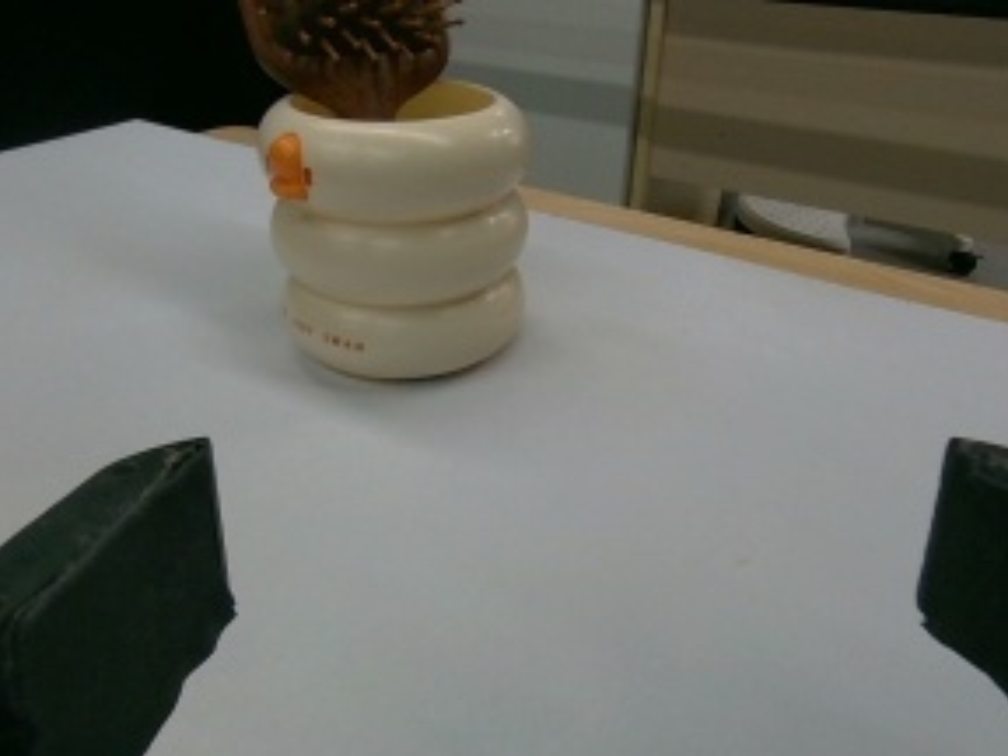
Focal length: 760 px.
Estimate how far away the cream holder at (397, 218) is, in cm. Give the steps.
Physical size ≈ 9.8 cm
Edge pixels: (273, 244), (527, 220)
Apparent size = √((527 - 273)² + (244 - 220)²) = 255 px
Distance = focal length · physical size / apparent size = 760 · 9.8 / 255 = 29.2 cm
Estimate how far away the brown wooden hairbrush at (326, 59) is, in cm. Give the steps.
Physical size ≈ 7.0 cm
Edge pixels: (257, 59), (446, 59)
Apparent size = 446 - 257 = 189 px
Distance = focal length · physical size / apparent size = 760 · 7.0 / 189 = 28.1 cm
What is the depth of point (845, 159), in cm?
131.9
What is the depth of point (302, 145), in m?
0.256
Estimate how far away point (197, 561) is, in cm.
8.2
